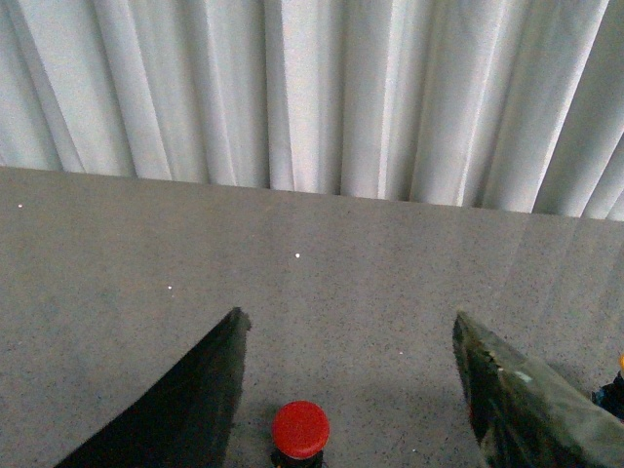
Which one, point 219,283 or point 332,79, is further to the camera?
point 332,79

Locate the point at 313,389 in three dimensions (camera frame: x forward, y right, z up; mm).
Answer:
(360, 2, -139)

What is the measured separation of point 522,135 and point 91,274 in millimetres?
661

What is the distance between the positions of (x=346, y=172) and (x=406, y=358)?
15.51 inches

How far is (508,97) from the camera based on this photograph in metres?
0.602

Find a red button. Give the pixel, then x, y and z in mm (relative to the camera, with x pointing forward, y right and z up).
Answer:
[299,430], at (254, -8, -125)

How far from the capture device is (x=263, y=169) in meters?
0.743

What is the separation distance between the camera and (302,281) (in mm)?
503

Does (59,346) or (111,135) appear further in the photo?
(111,135)

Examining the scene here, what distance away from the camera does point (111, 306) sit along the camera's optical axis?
459mm

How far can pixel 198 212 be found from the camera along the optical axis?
0.669 m

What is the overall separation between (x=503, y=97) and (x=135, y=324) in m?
0.617

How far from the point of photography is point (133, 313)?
449 mm

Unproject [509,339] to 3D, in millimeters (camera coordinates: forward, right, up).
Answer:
(414, 212, -107)

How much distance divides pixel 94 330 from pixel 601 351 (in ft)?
1.774

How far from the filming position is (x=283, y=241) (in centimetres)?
58.7

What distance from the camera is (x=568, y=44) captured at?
513 mm

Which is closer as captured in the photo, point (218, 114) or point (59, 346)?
point (59, 346)
